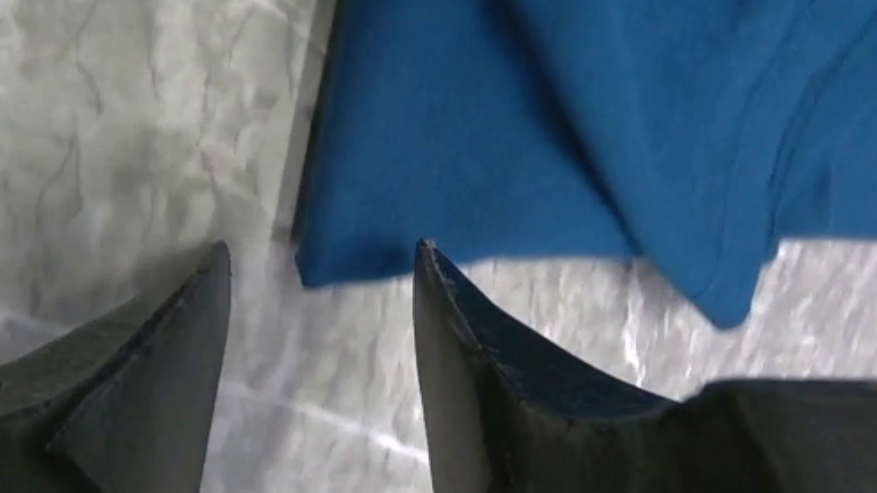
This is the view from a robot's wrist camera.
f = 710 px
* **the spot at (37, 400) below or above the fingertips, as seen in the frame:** below
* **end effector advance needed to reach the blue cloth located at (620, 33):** 0.04 metres
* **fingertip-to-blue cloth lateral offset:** right by 0.07 metres
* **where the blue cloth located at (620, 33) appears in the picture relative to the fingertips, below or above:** above
